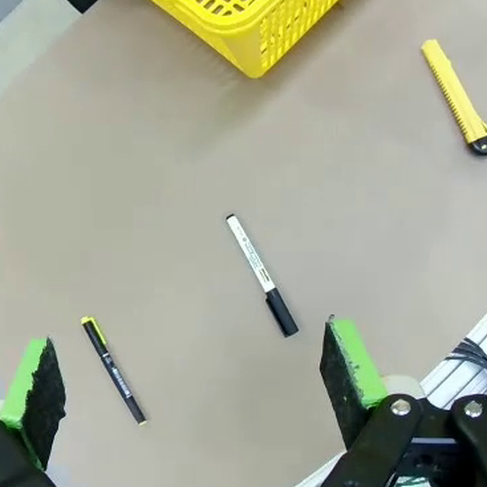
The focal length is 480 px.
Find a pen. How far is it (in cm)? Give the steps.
Pixel: (276, 305)
Endpoints: (230, 215), (292, 334)
Apparent span = sqrt((292 - 230)^2 + (334 - 215)^2) = 134 px
Physical span: about 13.7 cm
Distance from the camera = focal length * physical span / apparent span = 480 * 13.7 / 134 = 49.1 cm
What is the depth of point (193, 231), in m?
0.507
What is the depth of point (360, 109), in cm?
48.3
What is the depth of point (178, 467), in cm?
46.0
